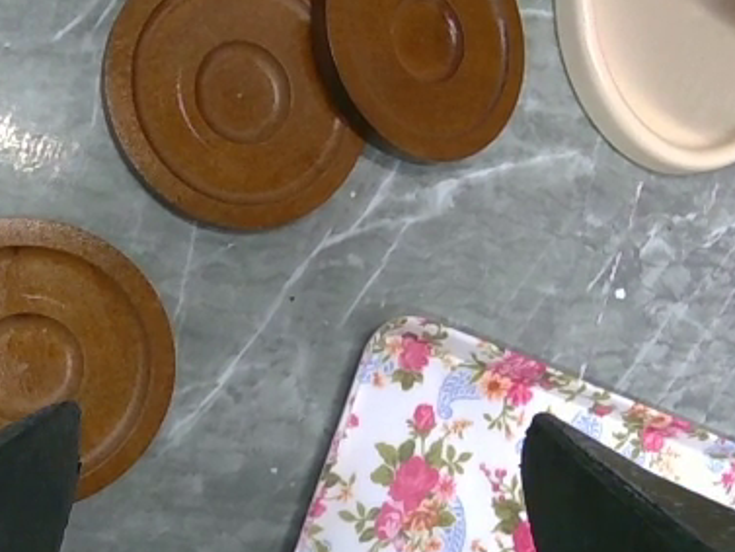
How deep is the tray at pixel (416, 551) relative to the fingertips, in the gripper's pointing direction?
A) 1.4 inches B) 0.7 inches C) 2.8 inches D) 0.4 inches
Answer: C) 2.8 inches
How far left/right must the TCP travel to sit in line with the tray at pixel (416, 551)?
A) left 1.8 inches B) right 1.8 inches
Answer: B) right 1.8 inches
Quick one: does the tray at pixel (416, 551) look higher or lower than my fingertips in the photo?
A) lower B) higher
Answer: A) lower
